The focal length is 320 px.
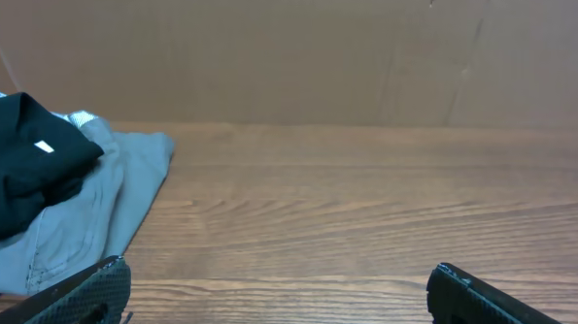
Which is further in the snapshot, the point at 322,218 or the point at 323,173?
the point at 323,173

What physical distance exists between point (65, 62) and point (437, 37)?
0.65 meters

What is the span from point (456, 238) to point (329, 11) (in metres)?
0.39

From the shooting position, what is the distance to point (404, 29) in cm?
54.1

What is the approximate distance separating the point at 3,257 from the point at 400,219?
39.3cm

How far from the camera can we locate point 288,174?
1.512ft

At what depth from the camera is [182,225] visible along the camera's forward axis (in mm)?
356

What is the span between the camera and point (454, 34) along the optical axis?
552 millimetres

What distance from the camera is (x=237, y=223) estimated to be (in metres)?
0.36

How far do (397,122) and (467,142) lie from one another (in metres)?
0.13

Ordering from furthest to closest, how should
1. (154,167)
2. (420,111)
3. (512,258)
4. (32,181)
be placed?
(420,111), (154,167), (512,258), (32,181)

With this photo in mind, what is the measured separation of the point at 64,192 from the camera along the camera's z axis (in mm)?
310

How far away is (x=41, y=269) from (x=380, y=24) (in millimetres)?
557

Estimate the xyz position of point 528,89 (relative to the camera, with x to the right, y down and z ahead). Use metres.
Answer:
(0.467, -0.141, 0.620)

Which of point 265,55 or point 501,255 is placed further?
point 265,55

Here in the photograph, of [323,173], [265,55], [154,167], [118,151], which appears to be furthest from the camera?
[265,55]

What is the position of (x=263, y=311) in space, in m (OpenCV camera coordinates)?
(-0.022, 0.129, 0.269)

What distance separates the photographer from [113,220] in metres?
0.32

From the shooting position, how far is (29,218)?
26.7 cm

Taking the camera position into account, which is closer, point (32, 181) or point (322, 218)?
point (32, 181)

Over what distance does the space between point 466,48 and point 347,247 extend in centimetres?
45.2

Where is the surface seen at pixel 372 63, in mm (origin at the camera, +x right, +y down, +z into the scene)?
(149, -177, 569)

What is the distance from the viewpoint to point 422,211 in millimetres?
402
